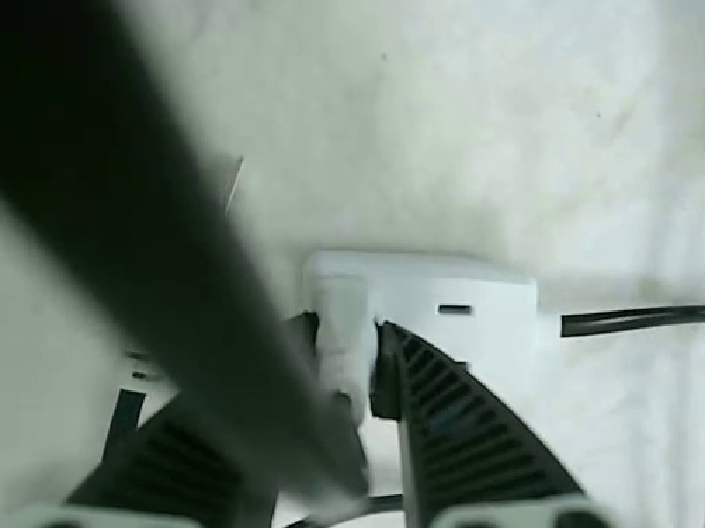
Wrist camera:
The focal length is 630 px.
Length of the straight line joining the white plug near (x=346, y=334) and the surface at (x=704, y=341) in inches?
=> 3.5 in.
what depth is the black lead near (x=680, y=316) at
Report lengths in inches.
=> 5.8 in.
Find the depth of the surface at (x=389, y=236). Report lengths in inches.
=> 5.5 in.
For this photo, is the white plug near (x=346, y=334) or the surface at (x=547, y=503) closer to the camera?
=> The surface at (x=547, y=503).
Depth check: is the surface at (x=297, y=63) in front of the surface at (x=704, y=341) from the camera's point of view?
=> Yes.
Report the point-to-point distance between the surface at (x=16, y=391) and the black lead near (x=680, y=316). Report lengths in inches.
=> 5.9 in.
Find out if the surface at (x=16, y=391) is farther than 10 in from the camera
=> No.
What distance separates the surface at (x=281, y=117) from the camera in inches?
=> 5.1 in.
